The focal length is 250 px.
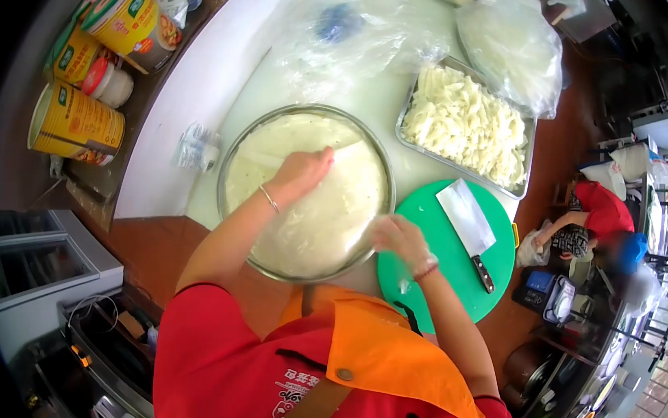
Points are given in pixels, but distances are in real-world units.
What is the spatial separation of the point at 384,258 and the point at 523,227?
139.1 cm

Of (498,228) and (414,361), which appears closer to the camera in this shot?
(414,361)

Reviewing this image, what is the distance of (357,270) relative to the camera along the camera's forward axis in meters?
0.56

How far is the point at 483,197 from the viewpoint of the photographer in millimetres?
588

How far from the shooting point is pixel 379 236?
1.565ft

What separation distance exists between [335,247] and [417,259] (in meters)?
0.20

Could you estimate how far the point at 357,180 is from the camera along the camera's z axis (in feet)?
1.86

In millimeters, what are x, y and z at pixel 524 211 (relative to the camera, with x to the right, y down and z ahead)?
(1267, -1, 1313)

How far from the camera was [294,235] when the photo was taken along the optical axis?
562 mm

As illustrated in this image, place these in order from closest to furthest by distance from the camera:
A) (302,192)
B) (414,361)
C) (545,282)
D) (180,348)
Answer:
(180,348) < (414,361) < (302,192) < (545,282)

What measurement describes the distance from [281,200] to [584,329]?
238.6 centimetres

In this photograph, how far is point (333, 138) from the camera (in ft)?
1.85

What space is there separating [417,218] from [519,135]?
1.438 ft

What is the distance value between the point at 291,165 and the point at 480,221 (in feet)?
1.59

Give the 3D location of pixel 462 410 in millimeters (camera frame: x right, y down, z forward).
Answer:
(126, 205, 165)

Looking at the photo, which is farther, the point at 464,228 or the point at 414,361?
the point at 464,228

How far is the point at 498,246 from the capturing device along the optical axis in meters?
0.57

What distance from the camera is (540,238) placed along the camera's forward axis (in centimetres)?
122.5

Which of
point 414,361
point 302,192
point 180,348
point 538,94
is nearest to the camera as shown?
point 180,348

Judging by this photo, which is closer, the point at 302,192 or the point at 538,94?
the point at 302,192

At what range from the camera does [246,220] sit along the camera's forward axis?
425mm

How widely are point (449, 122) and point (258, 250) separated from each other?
1.854 ft

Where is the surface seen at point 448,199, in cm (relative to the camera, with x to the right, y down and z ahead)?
(28.5, -2.5, 57.8)
